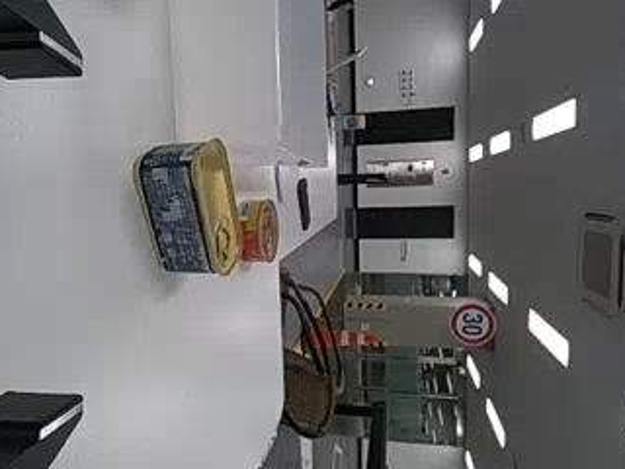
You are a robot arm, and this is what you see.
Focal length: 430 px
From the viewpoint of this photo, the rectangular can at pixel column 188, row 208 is 1.0 feet away.
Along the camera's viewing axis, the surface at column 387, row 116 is 25.5 feet out.
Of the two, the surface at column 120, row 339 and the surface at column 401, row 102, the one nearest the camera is the surface at column 120, row 339.
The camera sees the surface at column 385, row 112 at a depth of 25.6 feet.
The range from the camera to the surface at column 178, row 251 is 1.1 feet.
